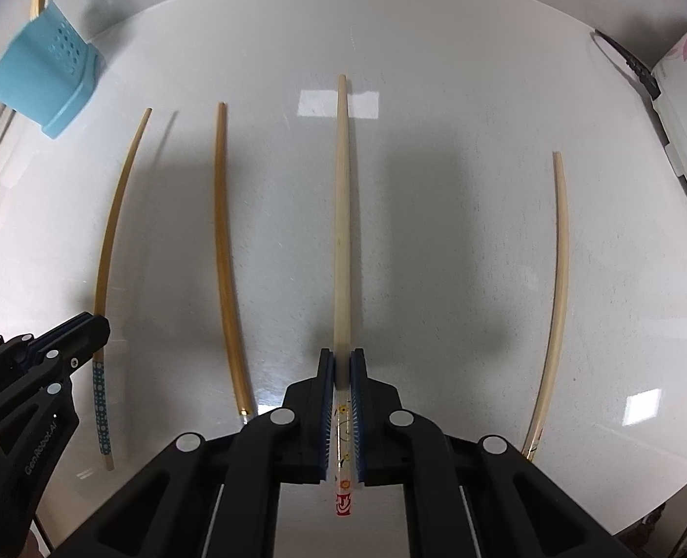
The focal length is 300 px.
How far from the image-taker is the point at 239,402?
5.34 inches

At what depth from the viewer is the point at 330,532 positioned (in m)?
0.125

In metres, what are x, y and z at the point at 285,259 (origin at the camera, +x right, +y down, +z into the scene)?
(-0.028, -0.009, 0.146)

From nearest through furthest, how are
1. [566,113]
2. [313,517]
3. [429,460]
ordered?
[429,460] < [313,517] < [566,113]

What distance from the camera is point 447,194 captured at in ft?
0.477

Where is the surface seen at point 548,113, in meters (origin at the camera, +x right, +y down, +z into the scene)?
(0.143, -0.117, 0.149)

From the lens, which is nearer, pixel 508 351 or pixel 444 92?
pixel 508 351

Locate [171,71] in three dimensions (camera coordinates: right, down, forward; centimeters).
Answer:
(-14.1, -17.4, 17.4)

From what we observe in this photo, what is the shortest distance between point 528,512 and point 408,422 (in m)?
0.043

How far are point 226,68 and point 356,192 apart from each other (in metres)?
0.146

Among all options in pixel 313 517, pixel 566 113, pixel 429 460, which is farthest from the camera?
pixel 566 113

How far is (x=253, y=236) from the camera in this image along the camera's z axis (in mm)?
148

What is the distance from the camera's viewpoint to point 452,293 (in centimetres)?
13.9

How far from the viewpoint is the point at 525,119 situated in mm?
149

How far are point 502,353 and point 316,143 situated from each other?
0.486ft

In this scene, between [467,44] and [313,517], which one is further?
[467,44]

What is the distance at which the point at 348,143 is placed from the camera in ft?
0.499

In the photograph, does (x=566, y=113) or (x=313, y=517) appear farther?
(x=566, y=113)

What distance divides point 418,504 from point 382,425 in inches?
1.22

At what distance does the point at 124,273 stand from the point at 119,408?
0.286 ft

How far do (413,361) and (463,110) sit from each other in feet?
0.488

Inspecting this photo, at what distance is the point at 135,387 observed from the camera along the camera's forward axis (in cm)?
14.1

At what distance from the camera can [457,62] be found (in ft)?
0.517
